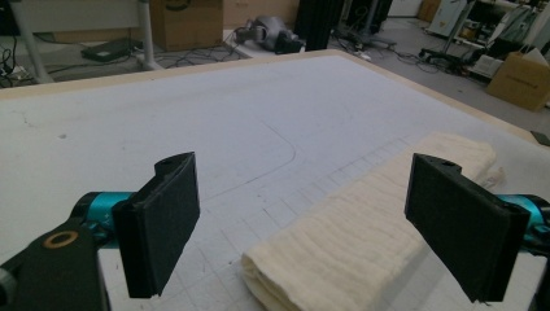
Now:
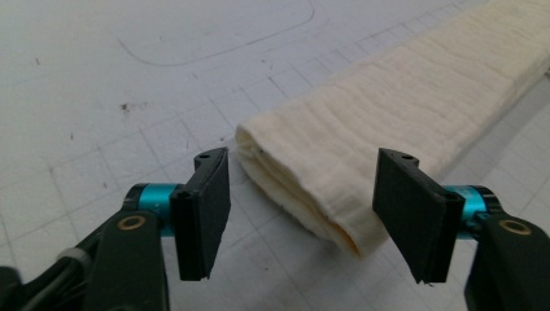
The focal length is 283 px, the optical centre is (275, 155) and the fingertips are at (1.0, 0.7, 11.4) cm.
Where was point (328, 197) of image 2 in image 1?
[309, 306]
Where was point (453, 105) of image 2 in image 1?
[399, 227]
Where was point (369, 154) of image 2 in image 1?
[339, 270]
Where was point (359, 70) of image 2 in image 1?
[330, 203]
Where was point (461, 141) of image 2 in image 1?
[406, 256]
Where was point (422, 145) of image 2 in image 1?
[377, 261]
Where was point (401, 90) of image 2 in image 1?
[360, 217]
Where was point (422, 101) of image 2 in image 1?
[376, 225]
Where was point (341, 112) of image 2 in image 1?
[317, 238]
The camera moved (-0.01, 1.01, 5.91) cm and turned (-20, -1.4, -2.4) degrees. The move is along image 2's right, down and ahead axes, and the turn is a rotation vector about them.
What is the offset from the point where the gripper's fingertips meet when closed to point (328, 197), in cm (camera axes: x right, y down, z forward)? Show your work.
Match in image 1: (309, 306)
Lens distortion: small
Without the rotation = (309, 306) rotated by (20, 1.4, 2.4) degrees = (308, 197)
Shift in x = 308 - 328 = -20 px
Pixels from centre = 308 - 275 = 33 px
Depth = (focal length * move right - pixels from centre * move ahead) / shift = (283 * (-0.01) - 33 * 5.91) / (-20) = (-2.83 - 195.03) / (-20) = -197.86 / (-20) = 9.9 cm
Right of the camera = (x - centre x) * depth / focal length = (328 - 275) * 9.9 / 283 = 1.9 cm
Down from the camera = (y - centre y) * depth / focal length = (197 - 155) * 9.9 / 283 = 1.5 cm
Offset = (right, down, depth) - fingertips = (1.9, 1.5, 9.9) - (1.0, 0.7, 11.4) = (0.9, 0.8, -1.5) cm
Would closing now pinch that exact spot? yes
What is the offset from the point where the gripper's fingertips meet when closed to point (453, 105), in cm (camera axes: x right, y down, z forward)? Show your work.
Match in image 1: (399, 227)
Lens distortion: small
Without the rotation = (399, 227) rotated by (20, 1.4, 2.4) degrees = (403, 132)
Shift in x = 403 - 453 = -50 px
Pixels from centre = 403 - 275 = 128 px
Depth = (focal length * move right - pixels from centre * move ahead) / shift = (283 * (-0.01) - 128 * 5.91) / (-50) = (-2.83 - 756.48) / (-50) = -759.31 / (-50) = 15.2 cm
Right of the camera = (x - centre x) * depth / focal length = (453 - 275) * 15.2 / 283 = 9.6 cm
Down from the camera = (y - centre y) * depth / focal length = (105 - 155) * 15.2 / 283 = -2.7 cm
Offset = (right, down, depth) - fingertips = (9.6, -2.7, 15.2) - (1.0, 0.7, 11.4) = (8.6, -3.4, 3.8) cm
Would closing now pinch that exact spot? no
